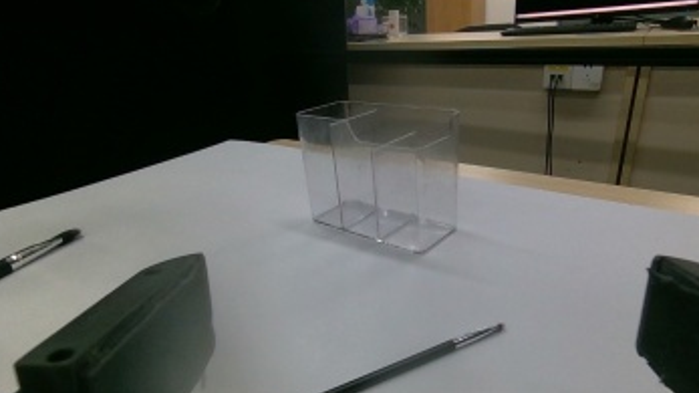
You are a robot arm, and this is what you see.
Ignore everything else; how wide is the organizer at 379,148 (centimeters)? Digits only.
13.0
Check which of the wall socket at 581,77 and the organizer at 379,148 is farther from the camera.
wall socket
